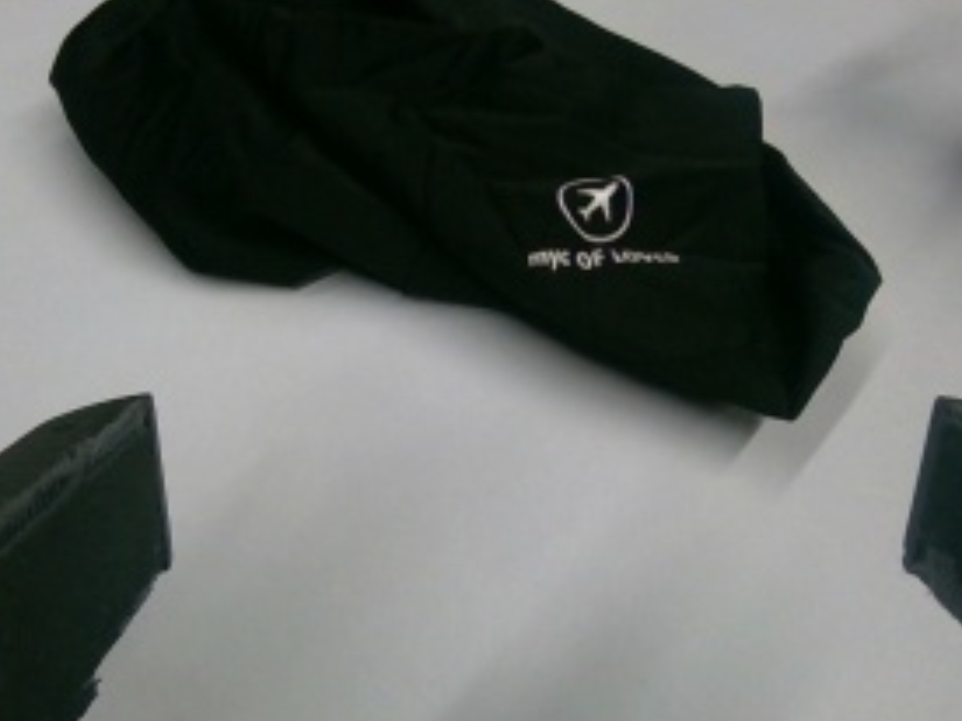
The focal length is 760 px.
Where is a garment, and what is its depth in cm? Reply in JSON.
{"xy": [463, 176], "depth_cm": 21.8}
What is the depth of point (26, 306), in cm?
21.2
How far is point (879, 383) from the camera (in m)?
0.229
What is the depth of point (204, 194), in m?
0.220
